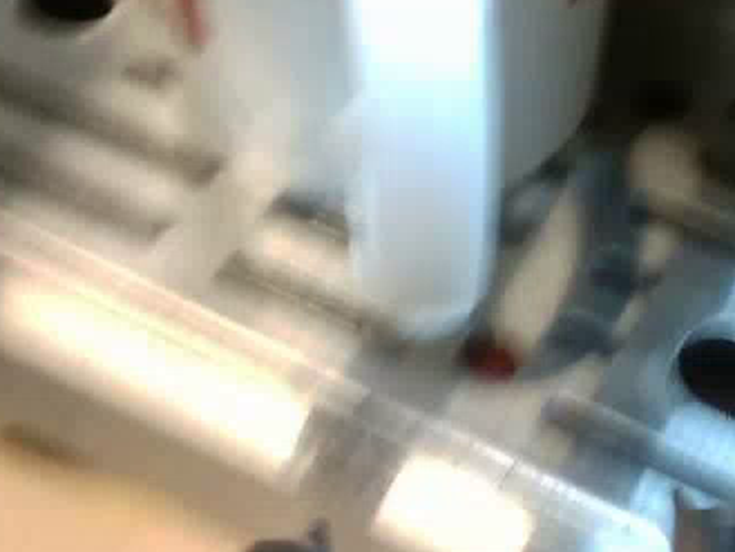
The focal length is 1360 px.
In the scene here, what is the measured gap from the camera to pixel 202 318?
23.8 cm

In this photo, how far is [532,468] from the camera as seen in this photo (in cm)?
22.2

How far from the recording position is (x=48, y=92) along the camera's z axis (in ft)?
0.890

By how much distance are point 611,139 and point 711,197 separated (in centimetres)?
2.3

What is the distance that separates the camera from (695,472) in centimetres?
21.7

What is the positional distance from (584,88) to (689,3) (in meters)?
0.035

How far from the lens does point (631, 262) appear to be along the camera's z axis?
0.795 ft

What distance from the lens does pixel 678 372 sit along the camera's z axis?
0.750 ft

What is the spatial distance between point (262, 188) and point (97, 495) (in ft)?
0.206

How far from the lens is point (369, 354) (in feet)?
0.767

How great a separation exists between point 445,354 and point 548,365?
1.8cm

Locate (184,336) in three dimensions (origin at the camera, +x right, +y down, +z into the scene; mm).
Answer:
(-31, 10, 237)

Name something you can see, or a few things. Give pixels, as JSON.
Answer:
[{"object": "mug handle", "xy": [414, 94]}]

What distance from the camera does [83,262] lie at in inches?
9.68

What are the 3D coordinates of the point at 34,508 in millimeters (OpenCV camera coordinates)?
(-65, 46, 275)
